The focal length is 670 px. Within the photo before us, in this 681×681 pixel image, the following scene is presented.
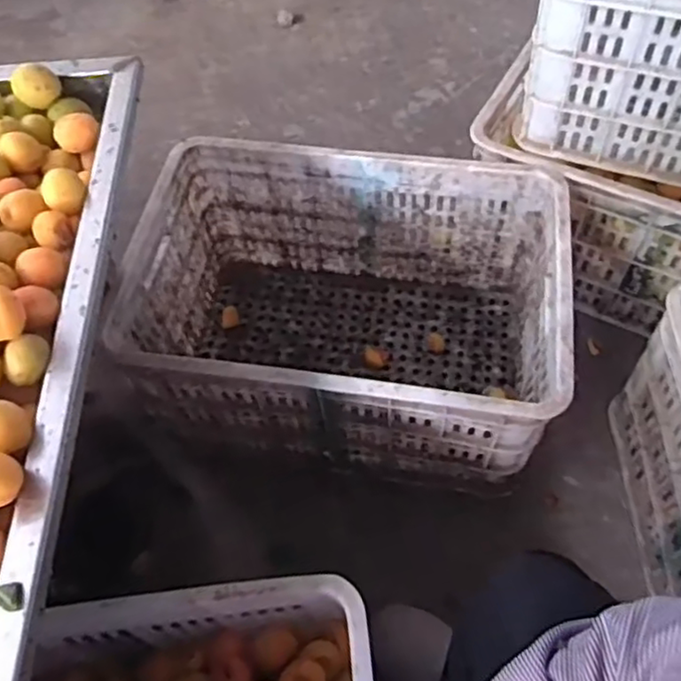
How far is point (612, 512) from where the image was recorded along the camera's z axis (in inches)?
34.95

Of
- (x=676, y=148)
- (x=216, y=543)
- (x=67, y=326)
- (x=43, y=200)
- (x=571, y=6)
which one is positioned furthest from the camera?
(x=216, y=543)

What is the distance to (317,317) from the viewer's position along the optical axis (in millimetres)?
1073

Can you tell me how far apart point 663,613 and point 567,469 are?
0.613 m

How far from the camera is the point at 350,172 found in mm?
902

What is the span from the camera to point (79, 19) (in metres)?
1.559

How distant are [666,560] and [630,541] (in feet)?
0.246

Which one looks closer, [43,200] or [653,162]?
[43,200]

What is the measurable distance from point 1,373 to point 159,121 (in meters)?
0.976

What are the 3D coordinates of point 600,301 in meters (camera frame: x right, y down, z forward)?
(0.404, -0.062, 1.027)

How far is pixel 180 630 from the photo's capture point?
25.54 inches

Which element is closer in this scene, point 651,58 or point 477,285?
point 651,58

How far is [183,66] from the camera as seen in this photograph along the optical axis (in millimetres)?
1467

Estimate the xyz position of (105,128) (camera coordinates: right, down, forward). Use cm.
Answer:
(-23.8, -21.6, 66.9)

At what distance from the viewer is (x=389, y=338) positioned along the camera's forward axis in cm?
105.2

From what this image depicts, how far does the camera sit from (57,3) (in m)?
1.593

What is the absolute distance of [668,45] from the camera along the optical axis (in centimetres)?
70.8

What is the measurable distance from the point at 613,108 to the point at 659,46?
93mm

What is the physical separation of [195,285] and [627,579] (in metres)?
0.709

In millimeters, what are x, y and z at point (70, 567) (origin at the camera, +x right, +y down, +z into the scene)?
(-340, 285, 862)

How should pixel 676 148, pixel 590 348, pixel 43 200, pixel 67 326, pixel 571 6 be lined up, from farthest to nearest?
pixel 590 348 > pixel 676 148 > pixel 571 6 > pixel 43 200 > pixel 67 326

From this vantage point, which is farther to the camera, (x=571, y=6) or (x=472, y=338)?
(x=472, y=338)

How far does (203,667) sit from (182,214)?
572 millimetres
